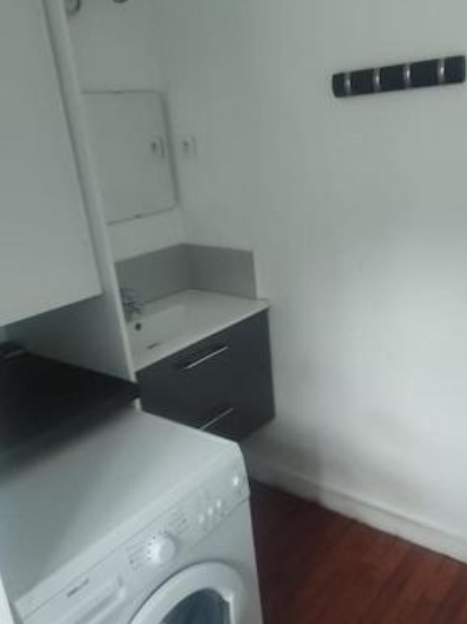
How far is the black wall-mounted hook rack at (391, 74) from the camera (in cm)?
169.6
